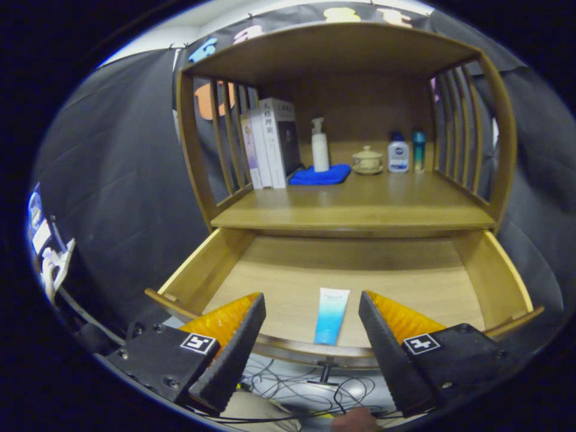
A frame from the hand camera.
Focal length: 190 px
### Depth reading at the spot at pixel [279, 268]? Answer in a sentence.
I'd say 373 mm.

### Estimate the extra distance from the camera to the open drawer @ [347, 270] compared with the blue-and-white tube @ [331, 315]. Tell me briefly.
By about 85 mm.

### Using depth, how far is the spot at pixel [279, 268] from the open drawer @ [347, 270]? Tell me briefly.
Around 134 mm, point to point.

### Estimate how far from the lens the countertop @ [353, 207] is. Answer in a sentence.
The camera is 314 mm from the countertop @ [353, 207].

